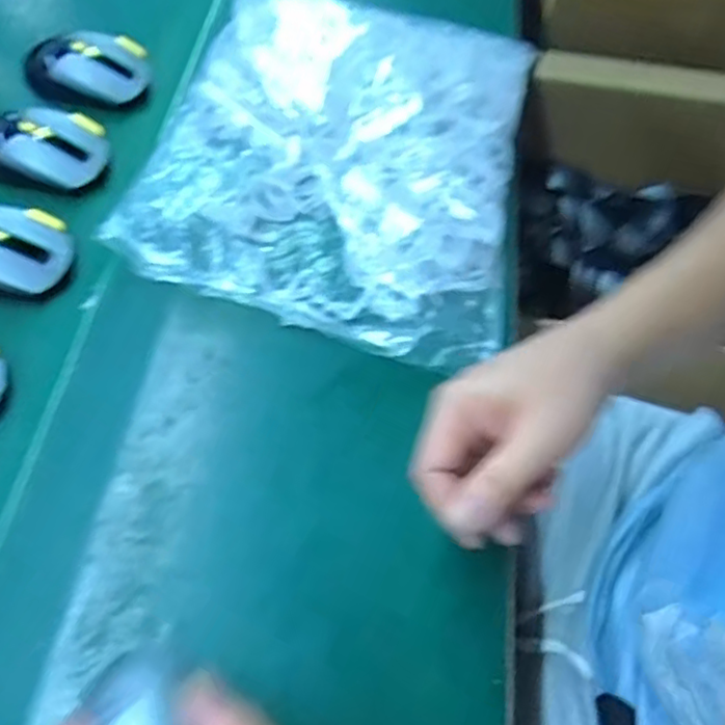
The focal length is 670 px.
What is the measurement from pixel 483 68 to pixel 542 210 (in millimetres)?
297

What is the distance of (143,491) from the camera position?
1.347 ft

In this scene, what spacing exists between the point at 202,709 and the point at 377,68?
498 mm

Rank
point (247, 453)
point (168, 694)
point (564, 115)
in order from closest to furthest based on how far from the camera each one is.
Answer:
point (168, 694) → point (247, 453) → point (564, 115)

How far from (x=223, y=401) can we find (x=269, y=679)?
170 mm

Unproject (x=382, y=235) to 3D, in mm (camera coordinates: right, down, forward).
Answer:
(15, -95, 499)

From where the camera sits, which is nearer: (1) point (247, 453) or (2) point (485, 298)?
(1) point (247, 453)

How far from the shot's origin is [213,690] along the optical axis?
0.935 feet

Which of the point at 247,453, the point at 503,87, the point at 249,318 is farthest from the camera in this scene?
the point at 503,87

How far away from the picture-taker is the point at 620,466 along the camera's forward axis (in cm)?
53.7

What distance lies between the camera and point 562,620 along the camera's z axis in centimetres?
48.7

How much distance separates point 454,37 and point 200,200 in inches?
11.04

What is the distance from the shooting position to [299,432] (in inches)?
17.18

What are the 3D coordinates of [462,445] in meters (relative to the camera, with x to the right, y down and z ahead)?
(0.052, 0.043, 0.355)

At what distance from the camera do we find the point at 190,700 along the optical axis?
0.915 ft

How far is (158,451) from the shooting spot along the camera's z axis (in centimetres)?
42.4

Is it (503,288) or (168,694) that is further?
(503,288)

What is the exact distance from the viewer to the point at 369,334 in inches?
18.44

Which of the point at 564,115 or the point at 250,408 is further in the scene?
the point at 564,115

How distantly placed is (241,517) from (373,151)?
0.31 meters

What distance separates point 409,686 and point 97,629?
176mm

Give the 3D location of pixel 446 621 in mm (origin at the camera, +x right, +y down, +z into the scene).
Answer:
(48, 148, 389)

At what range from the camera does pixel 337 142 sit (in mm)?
541
